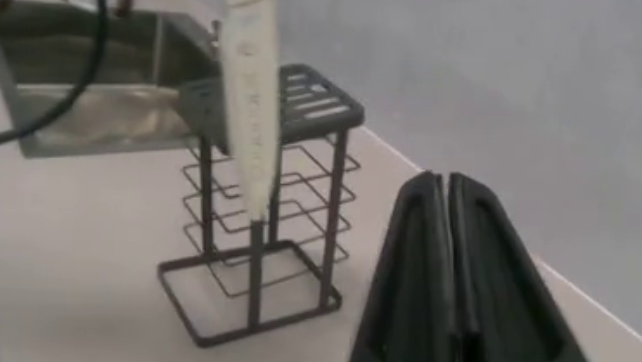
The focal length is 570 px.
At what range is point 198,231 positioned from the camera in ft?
2.317

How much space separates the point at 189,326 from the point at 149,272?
3.81 inches

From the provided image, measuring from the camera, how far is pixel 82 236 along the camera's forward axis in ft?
2.146

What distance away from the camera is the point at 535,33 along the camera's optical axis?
678mm

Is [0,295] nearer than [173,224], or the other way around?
[0,295]

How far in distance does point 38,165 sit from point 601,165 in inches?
27.08

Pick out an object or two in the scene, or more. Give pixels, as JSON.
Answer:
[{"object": "rack", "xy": [256, 279]}, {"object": "steel sink", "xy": [94, 77]}, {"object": "blade", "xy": [250, 85]}]

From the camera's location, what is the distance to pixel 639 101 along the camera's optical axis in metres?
0.571

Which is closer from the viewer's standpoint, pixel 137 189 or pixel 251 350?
pixel 251 350

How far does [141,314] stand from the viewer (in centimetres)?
56.4

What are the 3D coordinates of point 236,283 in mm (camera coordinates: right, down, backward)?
(-89, 112, -629)

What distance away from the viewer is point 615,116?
597 mm

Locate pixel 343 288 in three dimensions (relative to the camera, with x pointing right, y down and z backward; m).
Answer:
(0.027, 0.121, -0.636)

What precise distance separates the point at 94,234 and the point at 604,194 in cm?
57.5

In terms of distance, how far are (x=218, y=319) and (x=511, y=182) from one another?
0.408 meters

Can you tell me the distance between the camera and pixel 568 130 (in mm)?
648

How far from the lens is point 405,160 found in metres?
0.904

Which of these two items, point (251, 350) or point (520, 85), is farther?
point (520, 85)
